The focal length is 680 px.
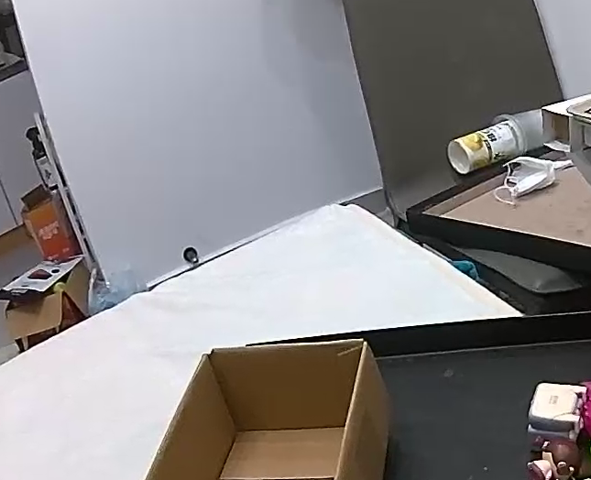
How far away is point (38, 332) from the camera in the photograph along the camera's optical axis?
1.78 metres

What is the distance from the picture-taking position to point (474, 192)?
103.7 centimetres

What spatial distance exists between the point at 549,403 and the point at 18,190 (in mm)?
2739

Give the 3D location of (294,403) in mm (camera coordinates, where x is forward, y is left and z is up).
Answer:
(594, 2, -143)

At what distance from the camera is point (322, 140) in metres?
2.01

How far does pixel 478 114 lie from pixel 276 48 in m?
0.87

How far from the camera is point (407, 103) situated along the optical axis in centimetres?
112.1

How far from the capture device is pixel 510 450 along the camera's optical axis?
51.7 cm

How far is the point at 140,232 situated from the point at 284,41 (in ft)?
2.14

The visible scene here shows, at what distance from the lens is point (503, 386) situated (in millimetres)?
586

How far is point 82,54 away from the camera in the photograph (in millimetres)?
1699

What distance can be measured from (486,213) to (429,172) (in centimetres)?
17.7

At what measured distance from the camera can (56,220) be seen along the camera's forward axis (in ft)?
7.74

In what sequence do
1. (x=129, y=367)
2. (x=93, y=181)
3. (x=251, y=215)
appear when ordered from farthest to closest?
(x=251, y=215) → (x=93, y=181) → (x=129, y=367)

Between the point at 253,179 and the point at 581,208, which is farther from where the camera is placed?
the point at 253,179

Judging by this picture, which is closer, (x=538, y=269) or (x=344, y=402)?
(x=344, y=402)

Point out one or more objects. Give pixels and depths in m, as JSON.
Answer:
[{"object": "cardboard box", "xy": [269, 476], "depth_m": 0.556}]

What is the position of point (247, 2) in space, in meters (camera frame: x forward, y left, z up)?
(1.807, 0.155, 0.653)
